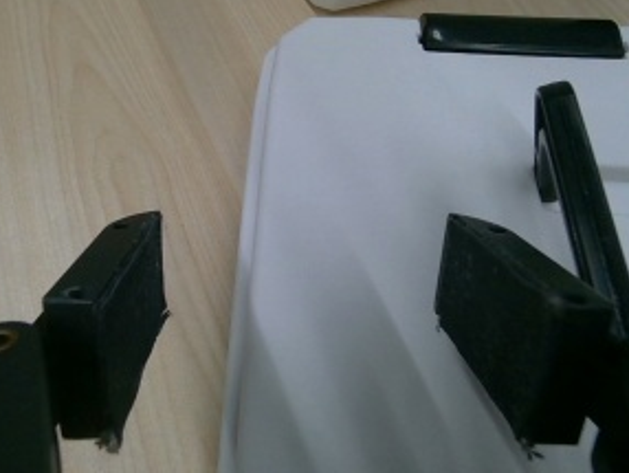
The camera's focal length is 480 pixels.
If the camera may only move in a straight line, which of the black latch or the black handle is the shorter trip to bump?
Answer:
the black handle
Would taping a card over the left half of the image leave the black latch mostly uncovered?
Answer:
yes
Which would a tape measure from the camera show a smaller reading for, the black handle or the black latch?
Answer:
the black handle
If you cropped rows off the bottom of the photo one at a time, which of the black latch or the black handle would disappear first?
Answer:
the black handle
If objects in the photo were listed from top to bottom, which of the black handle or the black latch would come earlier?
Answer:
the black latch
